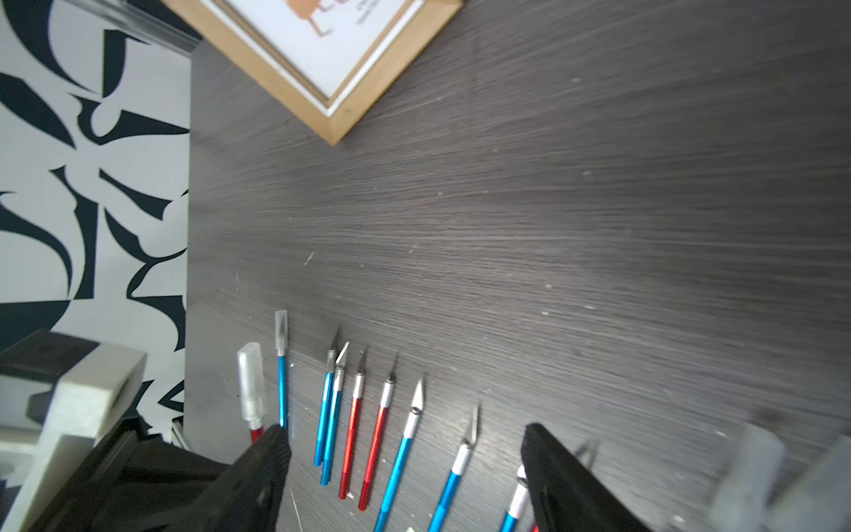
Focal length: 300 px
On which side, left or right, of the fingers is the cap at [280, 334]?

Left

Say the depth of the cap at [280, 334].

338 millimeters

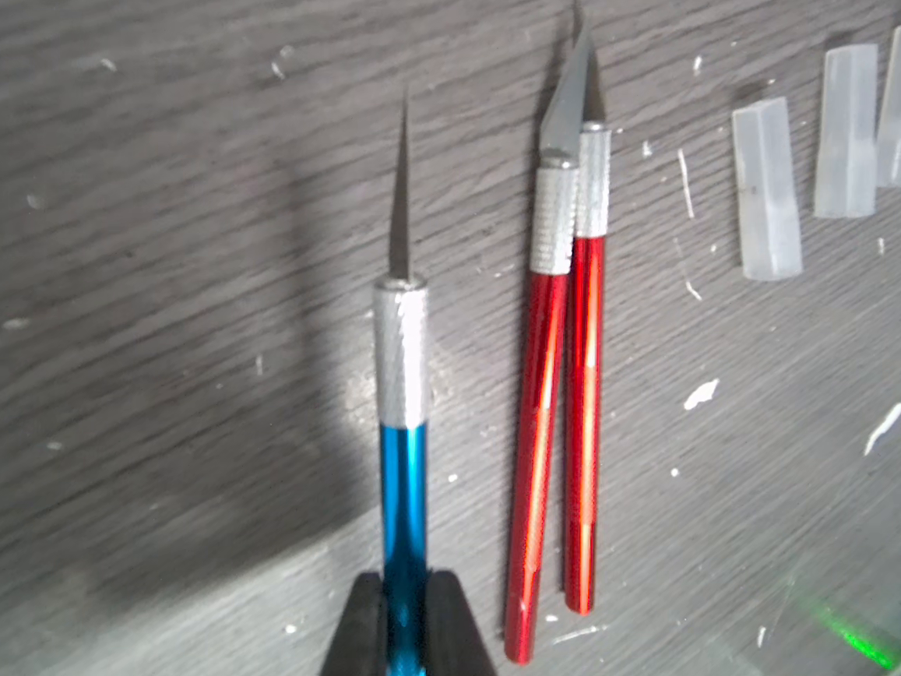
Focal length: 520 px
Say the depth of the blue carving knife at [401, 428].

78 millimeters

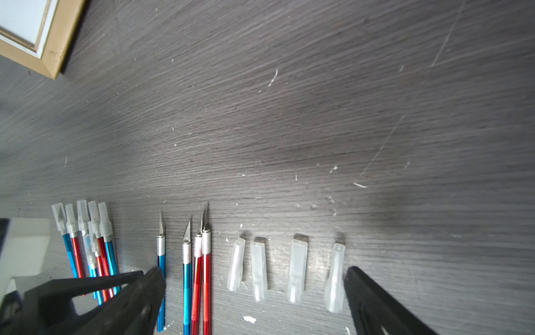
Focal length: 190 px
Say the depth of the knives at [206, 275].

183 millimeters

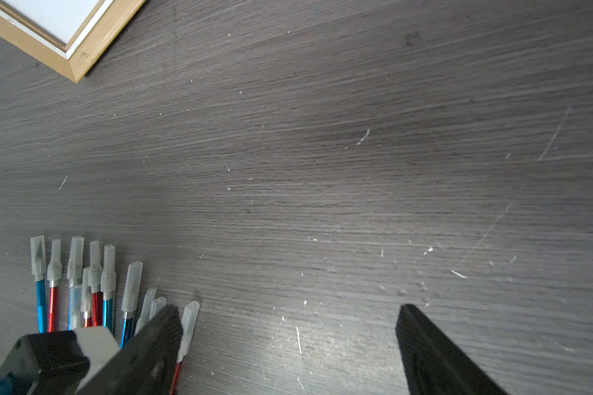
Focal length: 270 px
Say the depth of the red knife at [176, 373].

75 millimeters

